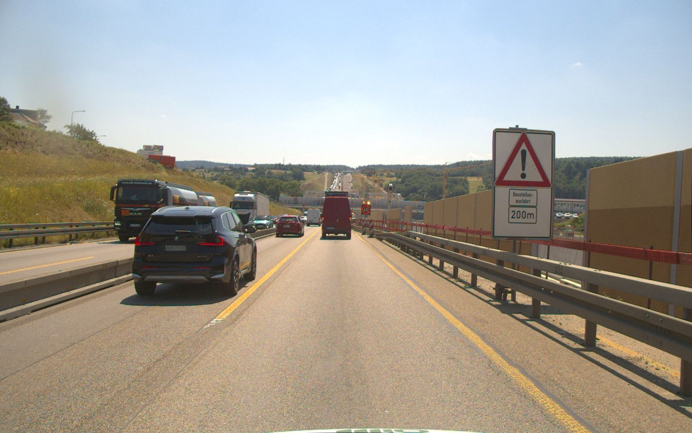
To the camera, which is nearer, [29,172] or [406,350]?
[406,350]

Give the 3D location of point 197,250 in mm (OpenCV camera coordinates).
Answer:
(-2593, 599, 9791)

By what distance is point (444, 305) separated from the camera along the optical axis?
10.1 m

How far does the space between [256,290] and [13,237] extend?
52.4 ft

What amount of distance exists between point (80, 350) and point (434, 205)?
42922 millimetres

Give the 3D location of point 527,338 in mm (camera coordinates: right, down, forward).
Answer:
(2227, 1519, 7385)

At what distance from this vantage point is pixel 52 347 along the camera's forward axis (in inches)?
260

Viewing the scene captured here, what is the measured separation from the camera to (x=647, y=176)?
1514 centimetres

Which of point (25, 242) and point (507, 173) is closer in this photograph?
point (507, 173)

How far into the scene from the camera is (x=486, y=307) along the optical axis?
9958 mm

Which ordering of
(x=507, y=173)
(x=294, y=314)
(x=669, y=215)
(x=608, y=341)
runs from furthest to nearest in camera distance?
(x=669, y=215) → (x=507, y=173) → (x=294, y=314) → (x=608, y=341)

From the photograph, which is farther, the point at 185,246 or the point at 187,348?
the point at 185,246

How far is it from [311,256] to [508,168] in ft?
39.2

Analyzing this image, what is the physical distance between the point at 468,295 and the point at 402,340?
179 inches

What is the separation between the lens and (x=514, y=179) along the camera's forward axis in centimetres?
1115

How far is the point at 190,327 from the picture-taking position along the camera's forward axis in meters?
7.77

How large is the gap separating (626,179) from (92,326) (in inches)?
558

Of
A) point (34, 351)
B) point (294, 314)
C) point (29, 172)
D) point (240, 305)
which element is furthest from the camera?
point (29, 172)

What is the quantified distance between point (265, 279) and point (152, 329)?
616cm

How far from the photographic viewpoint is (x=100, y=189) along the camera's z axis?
49225mm

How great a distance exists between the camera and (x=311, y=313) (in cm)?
903

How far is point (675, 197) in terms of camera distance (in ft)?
45.7

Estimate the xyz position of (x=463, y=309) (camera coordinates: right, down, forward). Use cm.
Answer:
(185, 152, 959)
